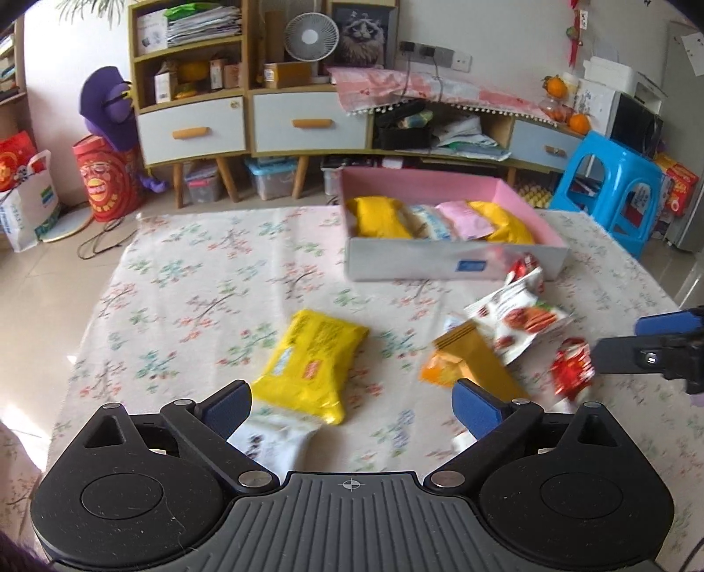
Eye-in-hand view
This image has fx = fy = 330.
In this picture, how far from the camera is the point at (211, 38)?
[A] 17 inches
[B] 11 inches
[C] 7 inches
[D] 26 inches
Answer: [D]
Not the pixel distance, the real one: how far is the yellow plastic packet at (310, 365) from the blue plastic stool at (616, 185)?
[A] 45 inches
[B] 70 inches
[C] 29 inches
[D] 107 inches
Answer: [A]
What's the 3D distance the point at (249, 205) to the point at (629, 267)?
[A] 44 inches
[B] 96 inches
Answer: [A]
How far is the point at (211, 38) to the point at (89, 264)?
[A] 32 inches
[B] 151 inches
[C] 69 inches
Answer: [A]
Determine the distance from the point at (344, 72) to the point at (544, 232).
[A] 23 inches
[B] 35 inches
[C] 52 inches
Answer: [B]
